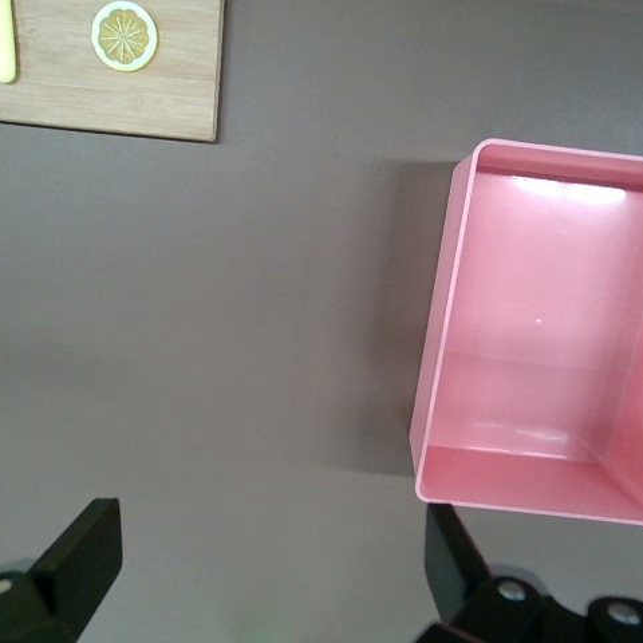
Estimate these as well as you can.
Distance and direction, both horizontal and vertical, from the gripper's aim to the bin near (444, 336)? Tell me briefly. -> Translate 12.4 cm to the right and 1.6 cm up.
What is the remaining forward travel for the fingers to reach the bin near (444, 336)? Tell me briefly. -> 27.7 cm.
